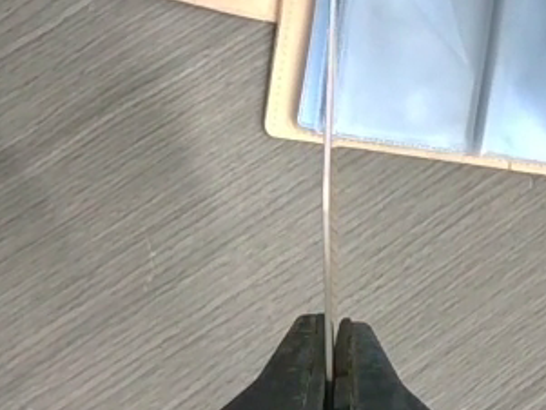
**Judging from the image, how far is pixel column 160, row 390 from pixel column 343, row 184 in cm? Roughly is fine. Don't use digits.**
eleven centimetres

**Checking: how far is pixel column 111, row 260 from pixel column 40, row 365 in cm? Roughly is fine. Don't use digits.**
five centimetres

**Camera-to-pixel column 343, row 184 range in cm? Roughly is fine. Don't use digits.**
thirty centimetres

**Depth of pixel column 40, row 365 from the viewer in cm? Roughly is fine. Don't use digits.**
twenty-nine centimetres

